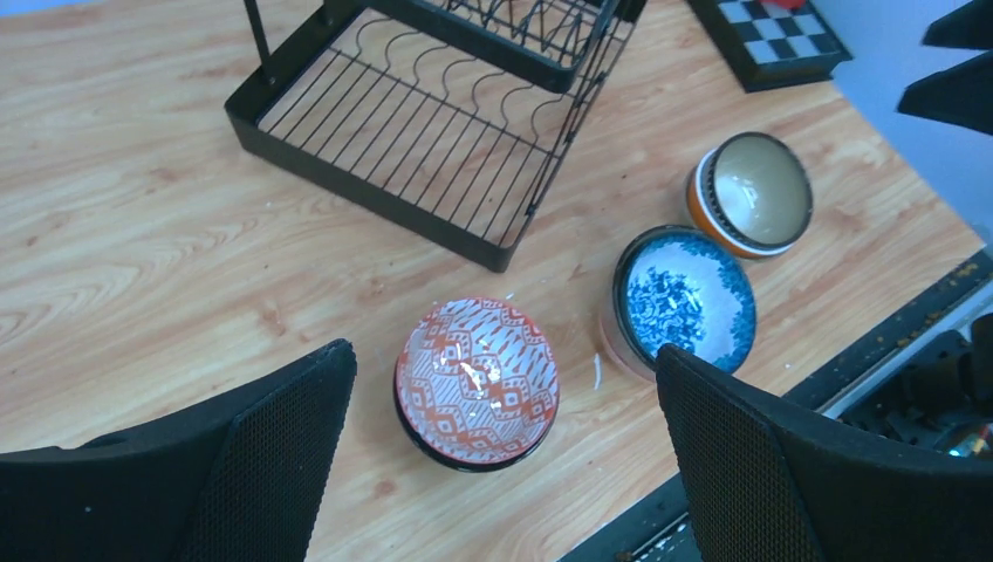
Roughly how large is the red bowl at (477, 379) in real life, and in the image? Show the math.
True size ≈ 12.2 cm
Opposite edges: (476, 297), (476, 472)
Size in the image = 472 - 297 = 175 px
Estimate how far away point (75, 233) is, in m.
0.430
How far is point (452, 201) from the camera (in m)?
0.512
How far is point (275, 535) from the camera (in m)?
0.101
